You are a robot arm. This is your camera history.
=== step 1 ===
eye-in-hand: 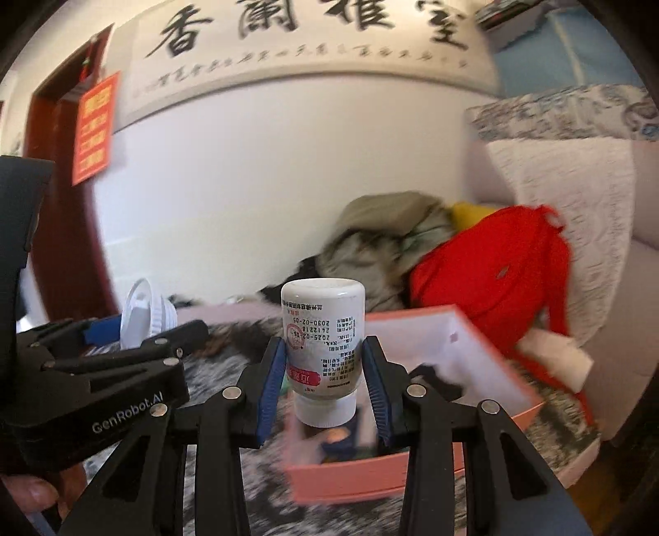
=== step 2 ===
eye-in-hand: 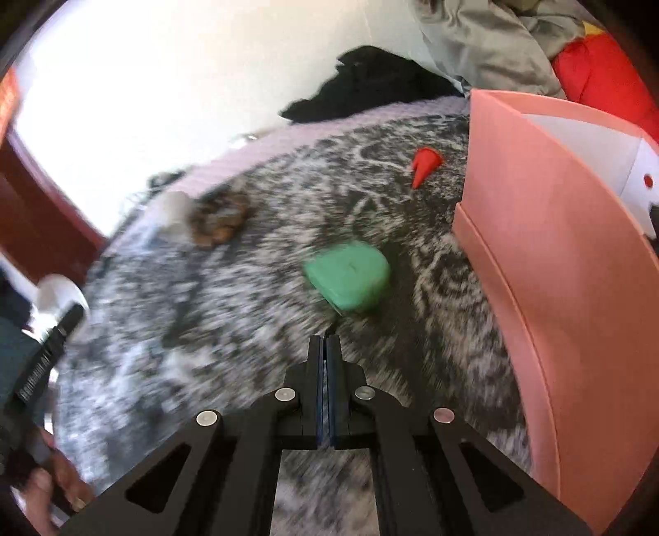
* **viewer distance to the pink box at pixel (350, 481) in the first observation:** 0.18 m.
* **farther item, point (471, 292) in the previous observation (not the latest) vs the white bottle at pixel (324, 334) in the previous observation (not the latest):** Point (471, 292) in the previous observation (not the latest).
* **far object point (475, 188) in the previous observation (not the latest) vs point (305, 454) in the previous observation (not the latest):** Point (475, 188) in the previous observation (not the latest).
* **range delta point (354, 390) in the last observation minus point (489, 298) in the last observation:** -0.09 m.
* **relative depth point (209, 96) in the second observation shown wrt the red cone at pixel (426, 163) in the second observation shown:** 0.19 m.
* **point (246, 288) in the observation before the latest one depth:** 1.02 m.
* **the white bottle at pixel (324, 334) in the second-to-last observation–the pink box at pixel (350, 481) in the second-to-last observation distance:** 0.18 m.
